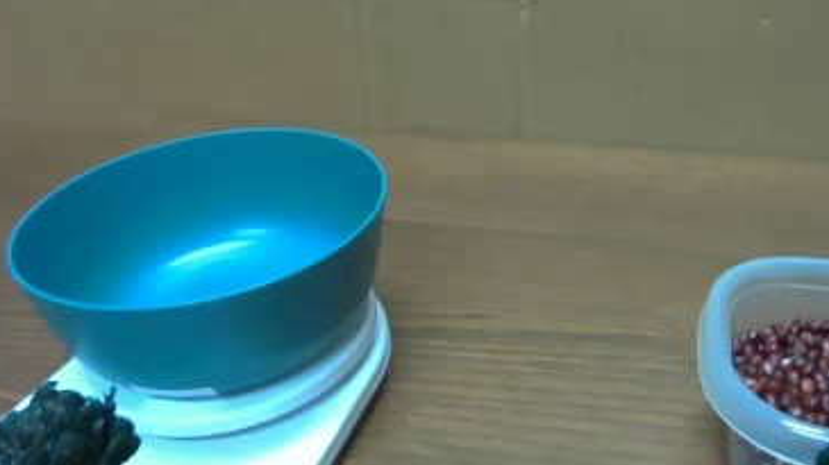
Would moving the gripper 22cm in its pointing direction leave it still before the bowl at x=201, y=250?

Yes

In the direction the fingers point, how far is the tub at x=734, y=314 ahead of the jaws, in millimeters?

The forward offset of the tub at x=734, y=314 from the gripper's fingertips along the approach axis is 188mm.

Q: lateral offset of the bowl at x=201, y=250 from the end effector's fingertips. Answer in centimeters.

The sideways correction needed to align the end effector with the bowl at x=201, y=250 is 15.6cm to the left.

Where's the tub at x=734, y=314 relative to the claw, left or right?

Horizontally, the tub at x=734, y=314 is offset from the gripper to the right.

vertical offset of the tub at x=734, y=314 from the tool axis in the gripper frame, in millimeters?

The up/down offset of the tub at x=734, y=314 from the tool axis, in the gripper's frame, is 118mm down.

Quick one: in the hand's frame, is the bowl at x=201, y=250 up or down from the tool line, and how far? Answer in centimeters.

In the gripper's own frame, the vertical correction needed to align with the bowl at x=201, y=250 is 14.4cm down.

